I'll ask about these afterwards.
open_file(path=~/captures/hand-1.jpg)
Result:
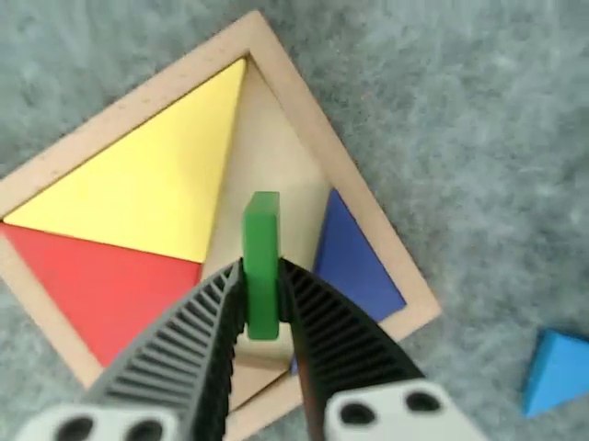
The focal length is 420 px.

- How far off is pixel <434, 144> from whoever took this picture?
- Close to 4.7 inches.
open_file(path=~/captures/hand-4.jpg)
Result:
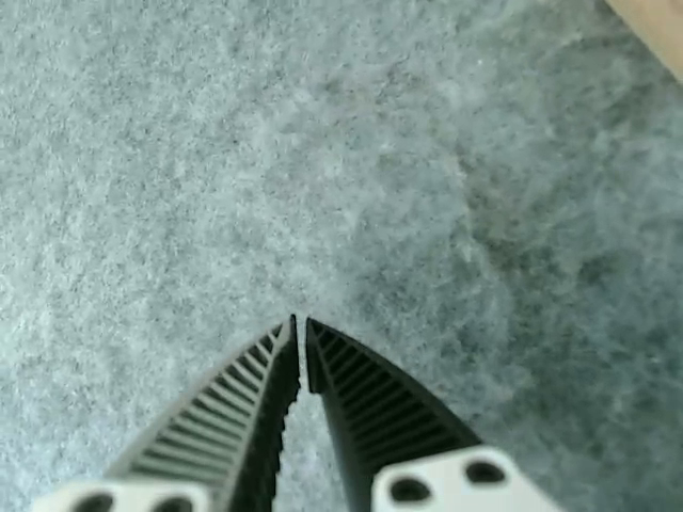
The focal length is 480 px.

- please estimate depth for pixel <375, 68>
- Its depth is about 6.0 inches.
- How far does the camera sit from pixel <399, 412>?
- 3.6 inches or so.
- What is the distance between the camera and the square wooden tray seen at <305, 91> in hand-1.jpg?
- Close to 4.4 inches.
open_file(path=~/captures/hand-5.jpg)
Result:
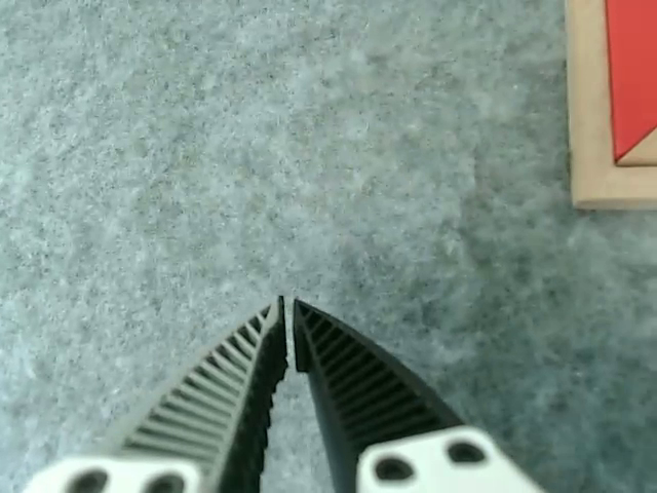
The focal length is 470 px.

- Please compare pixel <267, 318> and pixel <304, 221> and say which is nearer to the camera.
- Pixel <267, 318> is nearer the lens.
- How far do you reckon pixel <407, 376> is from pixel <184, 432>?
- Just about 1.8 inches.
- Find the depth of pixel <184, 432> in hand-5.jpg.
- Roughly 3.3 inches from the viewpoint.
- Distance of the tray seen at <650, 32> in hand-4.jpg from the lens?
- It's roughly 4.8 inches from the lens.
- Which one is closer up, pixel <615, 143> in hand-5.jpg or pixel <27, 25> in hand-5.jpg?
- Pixel <615, 143> in hand-5.jpg is in front.
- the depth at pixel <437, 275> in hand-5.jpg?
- Depth: 6.1 inches.
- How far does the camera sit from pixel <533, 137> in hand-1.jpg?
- Approximately 4.7 inches.
